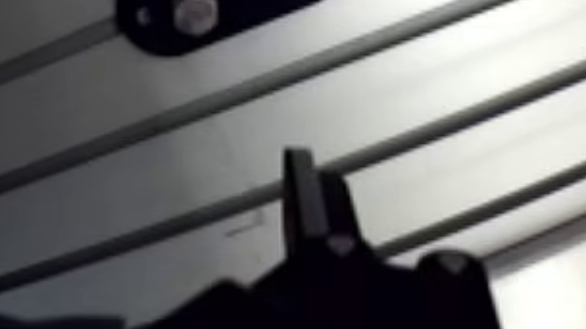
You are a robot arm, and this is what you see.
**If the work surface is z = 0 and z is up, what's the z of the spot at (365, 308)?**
approx. 217 millimeters

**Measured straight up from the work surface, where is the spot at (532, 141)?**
approx. 0 millimeters

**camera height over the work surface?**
approx. 328 millimeters

